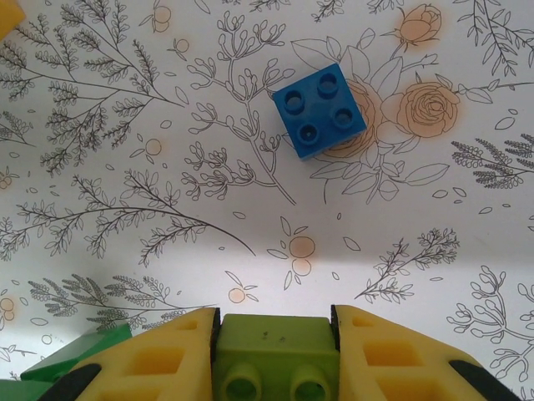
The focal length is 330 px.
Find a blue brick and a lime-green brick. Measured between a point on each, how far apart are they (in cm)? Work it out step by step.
Blue brick: at (318, 109), depth ~ 14.2 cm
Lime-green brick: at (271, 358), depth ~ 7.7 cm
Difference across the image ~ 8.0 cm
Depth difference = 14.2 - 7.7 = 6.5 cm
Straight-line distance = sqrt(difference across the image**2 + depth difference**2) = sqrt(8.0**2 + 6.5**2) = 10.3 cm
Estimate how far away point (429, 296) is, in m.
0.15
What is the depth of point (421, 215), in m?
0.15
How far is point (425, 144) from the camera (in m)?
0.15
